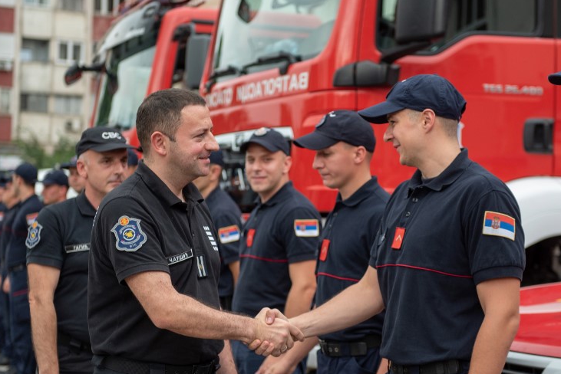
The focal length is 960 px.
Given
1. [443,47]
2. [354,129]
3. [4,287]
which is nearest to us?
[354,129]

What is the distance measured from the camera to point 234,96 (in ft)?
21.3

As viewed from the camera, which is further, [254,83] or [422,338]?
[254,83]

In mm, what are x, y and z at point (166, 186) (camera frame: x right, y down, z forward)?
(-395, -1, 3348)

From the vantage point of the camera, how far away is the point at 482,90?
5.47m

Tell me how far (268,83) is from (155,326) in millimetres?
3123

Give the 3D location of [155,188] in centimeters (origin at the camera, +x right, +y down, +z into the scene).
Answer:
(-43, 0, 331)

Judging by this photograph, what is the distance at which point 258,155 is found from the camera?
5187 mm

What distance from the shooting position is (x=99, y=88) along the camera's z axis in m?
10.5

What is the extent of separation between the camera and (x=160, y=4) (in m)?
9.62

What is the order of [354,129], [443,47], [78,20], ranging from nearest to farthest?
[354,129] → [443,47] → [78,20]

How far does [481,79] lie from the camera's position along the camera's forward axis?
547 cm

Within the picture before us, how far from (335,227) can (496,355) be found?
1629mm

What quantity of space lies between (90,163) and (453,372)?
233 centimetres

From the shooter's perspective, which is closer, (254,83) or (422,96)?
(422,96)

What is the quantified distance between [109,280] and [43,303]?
1.15 metres

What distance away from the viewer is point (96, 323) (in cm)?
331

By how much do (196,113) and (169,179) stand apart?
0.25 metres

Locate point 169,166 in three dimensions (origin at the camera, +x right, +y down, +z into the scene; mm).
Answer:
(-387, -71, 3352)

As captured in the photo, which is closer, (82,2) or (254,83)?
(254,83)

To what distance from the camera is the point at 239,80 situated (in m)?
6.47

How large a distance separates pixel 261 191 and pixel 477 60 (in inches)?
58.0

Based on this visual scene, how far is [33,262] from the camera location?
4.43 metres
